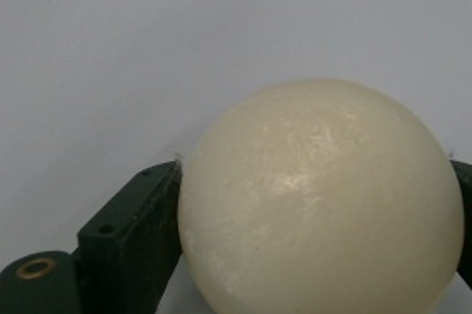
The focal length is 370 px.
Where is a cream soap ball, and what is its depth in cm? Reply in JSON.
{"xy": [323, 218], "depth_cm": 6.8}
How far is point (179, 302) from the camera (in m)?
0.10
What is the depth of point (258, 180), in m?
0.07
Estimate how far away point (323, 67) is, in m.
0.14
